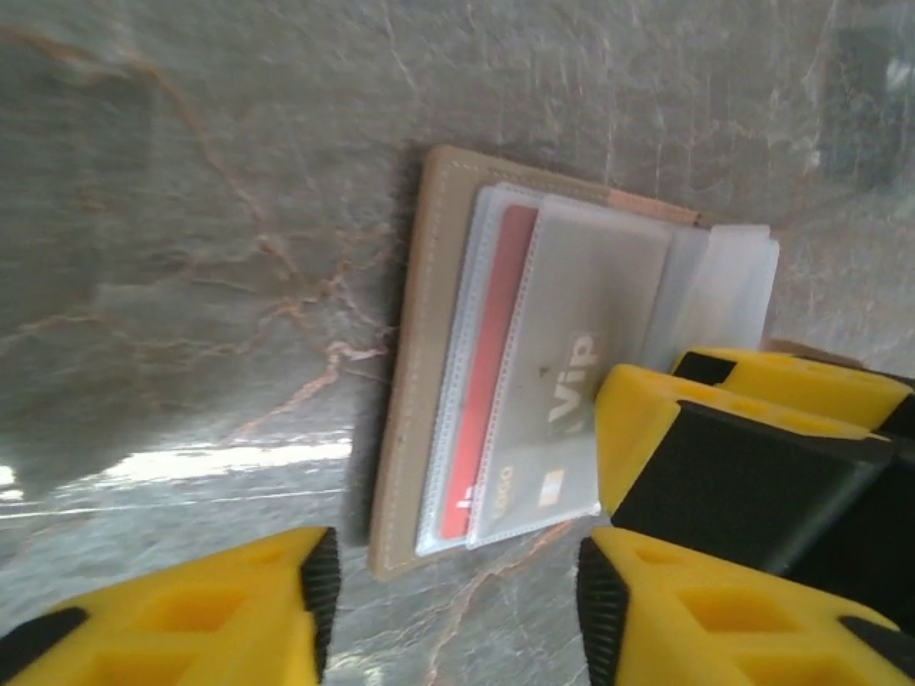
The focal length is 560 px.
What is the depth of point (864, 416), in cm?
15.2
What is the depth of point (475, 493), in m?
0.15
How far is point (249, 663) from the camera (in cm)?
6.0
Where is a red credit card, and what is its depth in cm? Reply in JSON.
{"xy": [516, 227], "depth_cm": 13.0}
